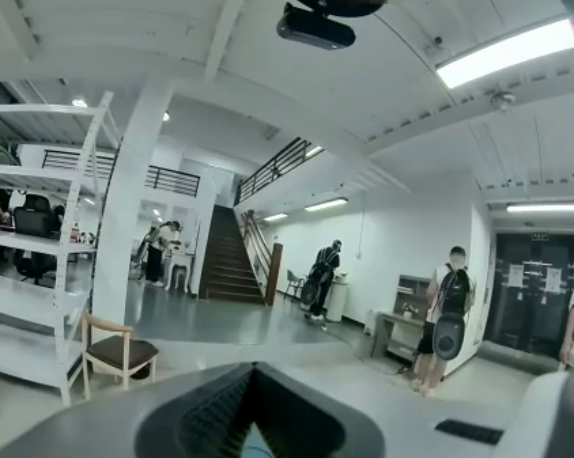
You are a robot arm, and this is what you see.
Order point (189, 165) and point (67, 296) by distance to the camera: which is closest? Answer in a sentence.
Point (67, 296) is the nearer one.
Is point (227, 306) nearer than 6 m to the camera or not? Return a boolean.
True
Which is closest to the camera between point (391, 284) and point (274, 340)? Answer in a sentence.
Point (274, 340) sits closer.
How far off is point (305, 291) from point (67, 296)? Answer in a sentence.
That's roughly 3.06 m.
